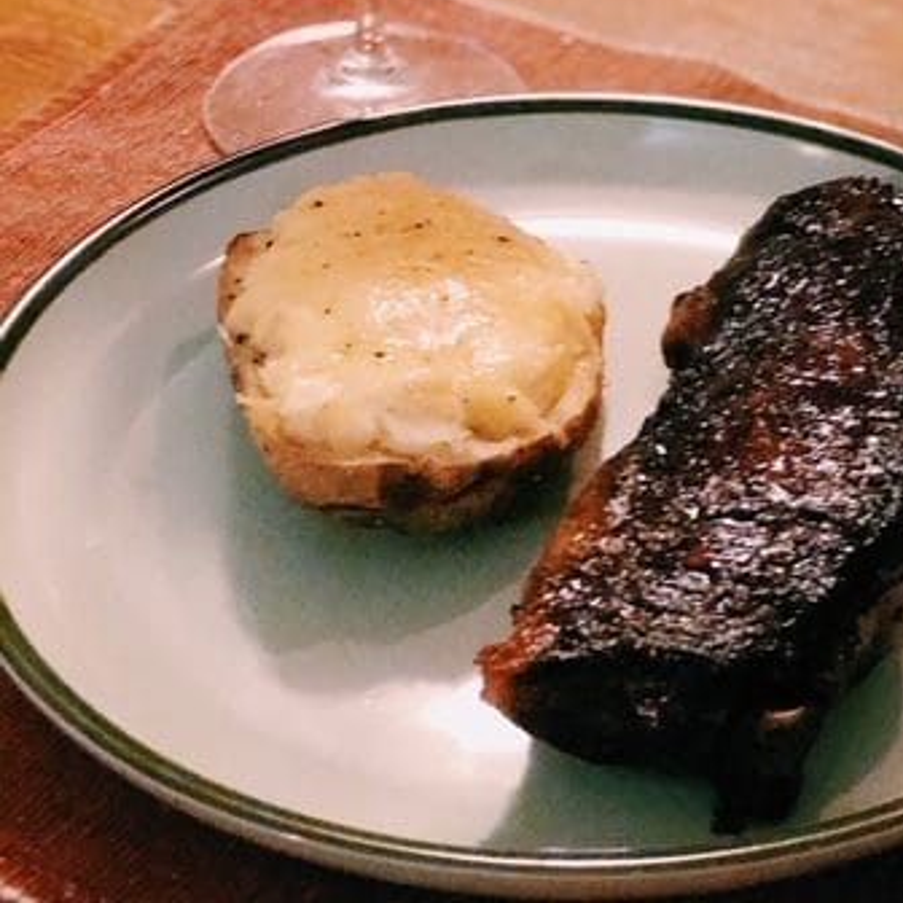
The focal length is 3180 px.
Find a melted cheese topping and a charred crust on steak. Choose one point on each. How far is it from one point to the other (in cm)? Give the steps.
Melted cheese topping: at (415, 323), depth ≈ 67.1 cm
Charred crust on steak: at (748, 511), depth ≈ 61.3 cm
Gap in the image plane ≈ 7.8 cm
Depth gap = 67.1 - 61.3 = 5.8 cm
Total distance = √(gap in the image plane² + depth gap²) = √(7.8² + 5.8²) = 9.7 cm
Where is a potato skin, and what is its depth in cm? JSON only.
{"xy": [380, 468], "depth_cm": 65.1}
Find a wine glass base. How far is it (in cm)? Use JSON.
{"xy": [342, 79], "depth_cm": 86.9}
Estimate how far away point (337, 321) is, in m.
0.67
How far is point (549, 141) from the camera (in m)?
0.79
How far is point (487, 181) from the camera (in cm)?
78.0
